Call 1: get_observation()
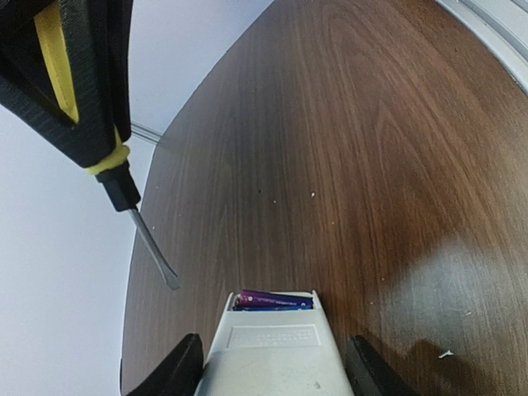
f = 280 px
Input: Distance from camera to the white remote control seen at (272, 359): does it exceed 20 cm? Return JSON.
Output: {"answer": false}
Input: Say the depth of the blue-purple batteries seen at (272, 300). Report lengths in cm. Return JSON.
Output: {"answer_cm": 15.0}
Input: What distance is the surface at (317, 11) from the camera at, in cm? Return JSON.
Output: {"answer_cm": 28.5}
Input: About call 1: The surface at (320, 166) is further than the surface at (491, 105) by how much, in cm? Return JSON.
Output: {"answer_cm": 9.2}
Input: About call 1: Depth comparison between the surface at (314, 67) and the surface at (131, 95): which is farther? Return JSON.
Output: {"answer": "surface at (131, 95)"}
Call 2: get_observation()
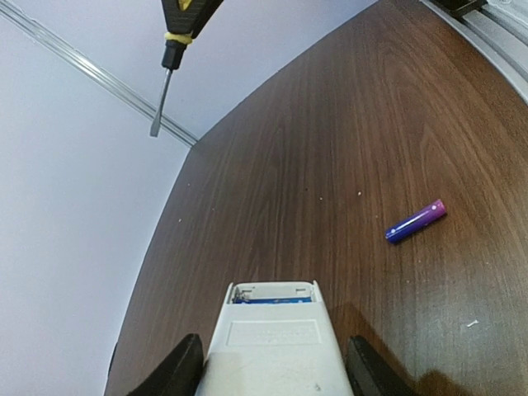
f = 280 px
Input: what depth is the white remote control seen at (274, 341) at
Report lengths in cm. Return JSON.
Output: {"answer_cm": 10.2}
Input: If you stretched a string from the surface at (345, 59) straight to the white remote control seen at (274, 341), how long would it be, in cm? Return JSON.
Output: {"answer_cm": 39.8}
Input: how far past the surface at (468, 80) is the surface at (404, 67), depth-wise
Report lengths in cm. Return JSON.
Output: {"answer_cm": 7.3}
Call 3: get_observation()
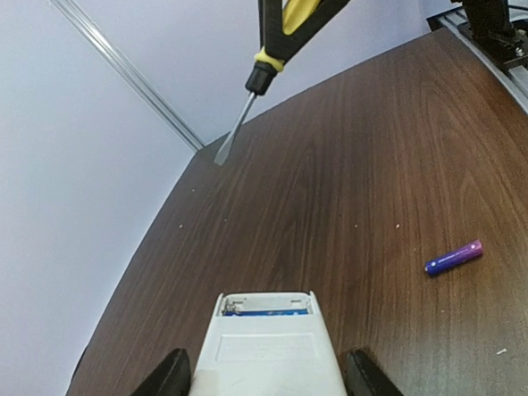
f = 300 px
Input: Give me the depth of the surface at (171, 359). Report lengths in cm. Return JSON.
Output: {"answer_cm": 8.0}
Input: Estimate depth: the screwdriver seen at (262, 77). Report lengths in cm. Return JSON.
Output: {"answer_cm": 16.6}
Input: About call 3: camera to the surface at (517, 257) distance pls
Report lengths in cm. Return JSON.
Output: {"answer_cm": 14.7}
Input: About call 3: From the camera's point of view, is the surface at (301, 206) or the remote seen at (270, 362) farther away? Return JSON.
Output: {"answer": "surface at (301, 206)"}
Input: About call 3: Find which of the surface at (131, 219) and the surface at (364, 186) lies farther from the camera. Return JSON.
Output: {"answer": "surface at (131, 219)"}
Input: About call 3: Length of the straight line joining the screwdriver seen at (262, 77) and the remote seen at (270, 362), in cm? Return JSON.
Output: {"answer_cm": 14.7}
